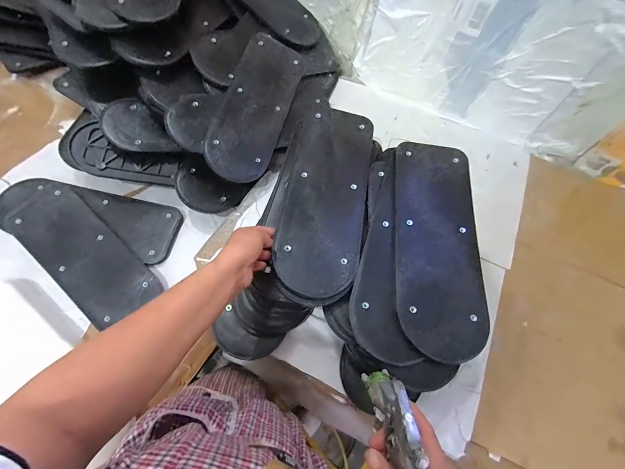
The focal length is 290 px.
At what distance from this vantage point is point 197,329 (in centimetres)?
33.6

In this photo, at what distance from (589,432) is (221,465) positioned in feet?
2.198

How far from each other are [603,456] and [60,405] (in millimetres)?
813

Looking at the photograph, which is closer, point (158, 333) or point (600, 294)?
point (158, 333)

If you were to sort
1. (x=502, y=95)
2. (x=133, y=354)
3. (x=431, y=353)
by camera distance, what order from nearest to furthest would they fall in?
(x=133, y=354), (x=431, y=353), (x=502, y=95)

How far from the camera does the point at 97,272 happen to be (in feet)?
2.090

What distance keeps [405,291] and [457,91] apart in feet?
2.003

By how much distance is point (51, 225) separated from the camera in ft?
2.152

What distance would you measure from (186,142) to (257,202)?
19.8 cm

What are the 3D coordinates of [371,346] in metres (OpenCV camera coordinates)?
(0.090, 0.171, 0.443)

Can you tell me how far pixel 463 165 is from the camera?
585 millimetres

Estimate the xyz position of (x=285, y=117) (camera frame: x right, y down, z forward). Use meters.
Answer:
(-0.069, -0.295, 0.730)

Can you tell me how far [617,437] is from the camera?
51.2cm

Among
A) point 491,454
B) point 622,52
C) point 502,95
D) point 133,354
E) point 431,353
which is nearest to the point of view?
point 133,354

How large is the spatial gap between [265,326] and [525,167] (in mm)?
772

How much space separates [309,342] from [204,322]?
0.890 feet

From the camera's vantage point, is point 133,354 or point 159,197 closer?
point 133,354

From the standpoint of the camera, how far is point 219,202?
698 millimetres

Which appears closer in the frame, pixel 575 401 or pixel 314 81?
pixel 575 401

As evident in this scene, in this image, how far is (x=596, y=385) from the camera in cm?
55.4

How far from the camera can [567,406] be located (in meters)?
0.541

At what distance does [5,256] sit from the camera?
63.0cm

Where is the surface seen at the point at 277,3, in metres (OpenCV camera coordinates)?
(-0.102, -0.662, 0.829)
